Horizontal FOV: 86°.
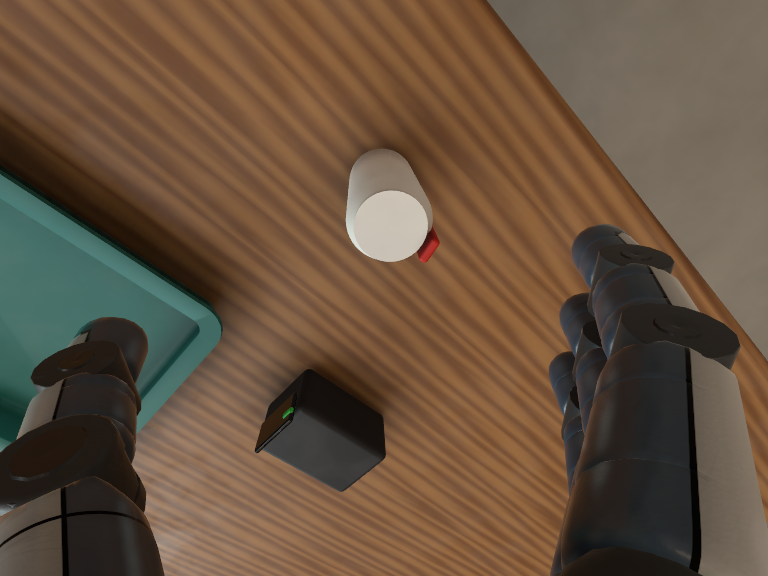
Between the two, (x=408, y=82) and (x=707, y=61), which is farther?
(x=707, y=61)

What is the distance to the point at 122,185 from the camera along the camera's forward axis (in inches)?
10.92

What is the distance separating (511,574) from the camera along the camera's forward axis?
516 mm

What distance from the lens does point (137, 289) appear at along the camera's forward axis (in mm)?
309

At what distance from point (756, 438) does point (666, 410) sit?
525mm

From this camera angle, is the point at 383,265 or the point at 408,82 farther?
the point at 383,265

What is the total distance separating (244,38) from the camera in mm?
243

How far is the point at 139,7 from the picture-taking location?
0.233 m

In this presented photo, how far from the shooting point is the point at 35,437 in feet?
0.268

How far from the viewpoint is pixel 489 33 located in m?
0.248

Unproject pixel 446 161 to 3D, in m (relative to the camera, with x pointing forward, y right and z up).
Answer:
(0.281, 0.042, 0.086)

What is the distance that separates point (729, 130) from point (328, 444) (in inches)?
51.26

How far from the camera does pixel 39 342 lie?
1.069 ft

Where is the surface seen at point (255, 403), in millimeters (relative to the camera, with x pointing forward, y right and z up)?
(369, -114, -103)

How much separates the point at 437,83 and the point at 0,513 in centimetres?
27.0

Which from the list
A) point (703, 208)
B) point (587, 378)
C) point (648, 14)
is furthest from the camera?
point (703, 208)

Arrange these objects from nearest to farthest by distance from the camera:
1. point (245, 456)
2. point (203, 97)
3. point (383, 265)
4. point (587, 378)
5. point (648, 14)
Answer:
point (587, 378), point (203, 97), point (383, 265), point (245, 456), point (648, 14)

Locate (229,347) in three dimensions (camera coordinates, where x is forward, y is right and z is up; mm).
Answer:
(341, -127, -49)

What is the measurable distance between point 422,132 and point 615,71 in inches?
38.69

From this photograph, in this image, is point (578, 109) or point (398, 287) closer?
point (398, 287)

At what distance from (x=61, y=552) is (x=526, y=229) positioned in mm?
301

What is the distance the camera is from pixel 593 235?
4.63 inches

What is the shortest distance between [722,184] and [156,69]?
138.9 cm
